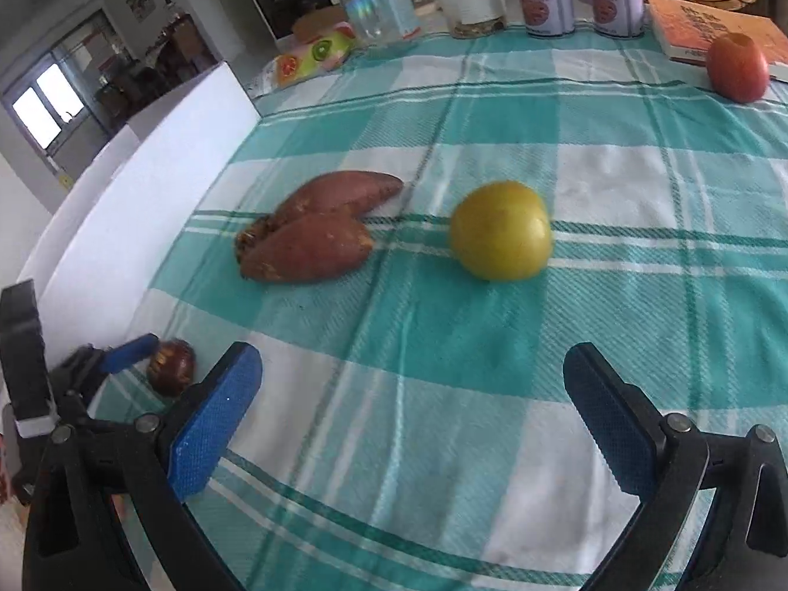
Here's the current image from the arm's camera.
[request] Would a person carrying the yellow-green fruit @ (501,229) over to the sweet potatoes have to move it toward the right or the left side of the photo?
A: right B: left
[reply] B: left
[request] If the gripper fingers can only open to 3 in, is the yellow-green fruit @ (501,229) narrow enough to fit between them?
A: No B: Yes
[reply] B: Yes
